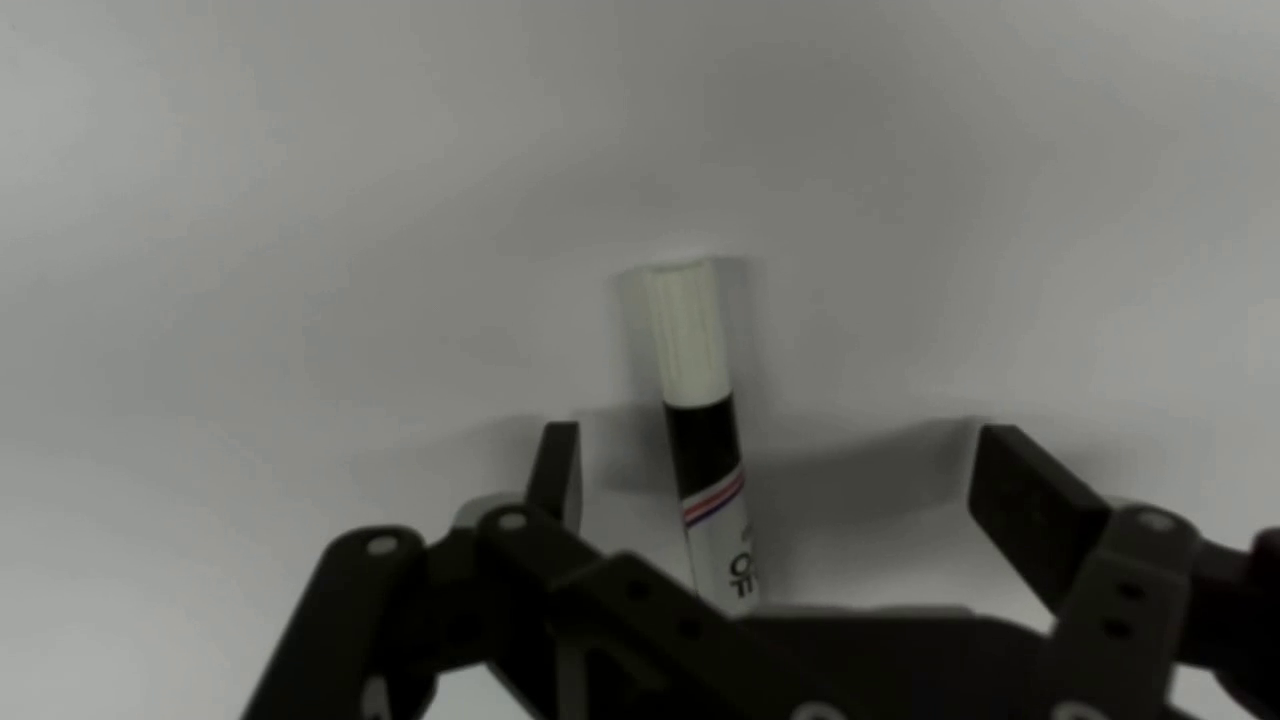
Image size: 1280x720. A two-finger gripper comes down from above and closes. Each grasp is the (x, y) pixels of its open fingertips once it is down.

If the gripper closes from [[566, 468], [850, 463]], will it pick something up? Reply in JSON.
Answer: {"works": true}

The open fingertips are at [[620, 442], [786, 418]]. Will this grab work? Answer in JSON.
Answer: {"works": true}

